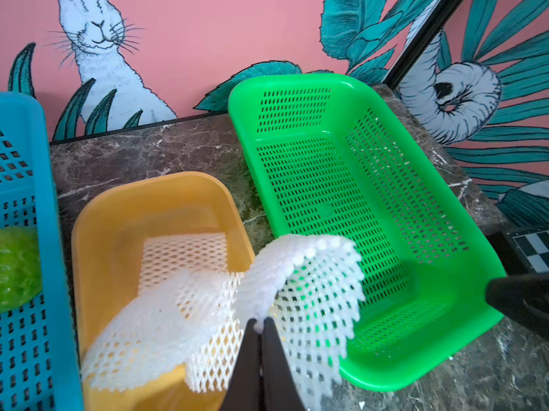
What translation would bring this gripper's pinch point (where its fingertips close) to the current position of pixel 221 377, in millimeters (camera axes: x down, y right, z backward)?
(101, -43, -117)

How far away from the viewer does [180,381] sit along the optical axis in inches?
9.34

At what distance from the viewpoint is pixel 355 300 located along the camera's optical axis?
0.347ft

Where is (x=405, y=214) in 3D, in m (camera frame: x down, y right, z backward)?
(0.013, 0.204, -0.377)

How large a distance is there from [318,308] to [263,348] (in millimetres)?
40

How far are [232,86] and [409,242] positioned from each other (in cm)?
39.5

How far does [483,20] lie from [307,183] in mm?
485

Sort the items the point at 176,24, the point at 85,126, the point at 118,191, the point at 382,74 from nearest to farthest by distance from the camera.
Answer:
the point at 118,191 → the point at 176,24 → the point at 85,126 → the point at 382,74

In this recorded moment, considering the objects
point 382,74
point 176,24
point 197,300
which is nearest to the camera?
point 197,300

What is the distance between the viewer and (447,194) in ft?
1.084

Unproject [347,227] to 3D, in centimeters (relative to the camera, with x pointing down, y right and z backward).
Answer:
(3.2, 11.5, -37.7)

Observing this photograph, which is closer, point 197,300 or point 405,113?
point 197,300

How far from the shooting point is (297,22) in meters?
0.390

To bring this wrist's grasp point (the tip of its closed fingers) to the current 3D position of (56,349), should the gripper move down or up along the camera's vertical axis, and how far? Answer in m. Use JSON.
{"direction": "down", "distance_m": 0.040}

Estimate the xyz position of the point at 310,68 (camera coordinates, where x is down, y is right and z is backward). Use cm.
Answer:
(-27.2, 7.5, -48.9)

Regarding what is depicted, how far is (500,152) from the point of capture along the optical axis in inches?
20.51

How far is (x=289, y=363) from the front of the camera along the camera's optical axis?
4.03 inches

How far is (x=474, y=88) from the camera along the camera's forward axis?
52.3cm

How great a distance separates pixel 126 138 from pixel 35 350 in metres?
0.268

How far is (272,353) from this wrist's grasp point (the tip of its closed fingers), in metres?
0.023

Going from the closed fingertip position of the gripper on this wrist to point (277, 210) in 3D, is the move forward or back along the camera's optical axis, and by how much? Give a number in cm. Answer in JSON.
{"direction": "forward", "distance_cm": 15.0}

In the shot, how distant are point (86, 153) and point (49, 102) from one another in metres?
0.073

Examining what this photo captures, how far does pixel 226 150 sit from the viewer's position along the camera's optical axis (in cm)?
38.7

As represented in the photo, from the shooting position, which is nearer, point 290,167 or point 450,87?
point 290,167

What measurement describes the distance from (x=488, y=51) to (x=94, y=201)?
2.396 ft

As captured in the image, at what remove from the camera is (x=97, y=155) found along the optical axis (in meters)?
0.320

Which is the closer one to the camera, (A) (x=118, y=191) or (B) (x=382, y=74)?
(A) (x=118, y=191)
